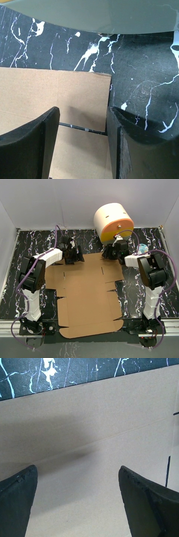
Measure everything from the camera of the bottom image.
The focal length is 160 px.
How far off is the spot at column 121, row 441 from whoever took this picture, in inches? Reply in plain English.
Measured from the camera, the spot at column 121, row 441 is 7.3 inches away.

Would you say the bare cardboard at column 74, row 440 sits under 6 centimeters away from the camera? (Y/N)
N

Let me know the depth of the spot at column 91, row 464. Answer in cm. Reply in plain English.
The z-distance from the camera to the spot at column 91, row 464 is 17.7 centimeters.

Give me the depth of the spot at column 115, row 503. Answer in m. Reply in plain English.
Relative to the camera, the spot at column 115, row 503 sits at a depth of 0.219 meters.

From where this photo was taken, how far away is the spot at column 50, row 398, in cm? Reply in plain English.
The spot at column 50, row 398 lies at roughly 13.3 centimeters from the camera.

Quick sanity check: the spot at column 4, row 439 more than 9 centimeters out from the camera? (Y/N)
Y

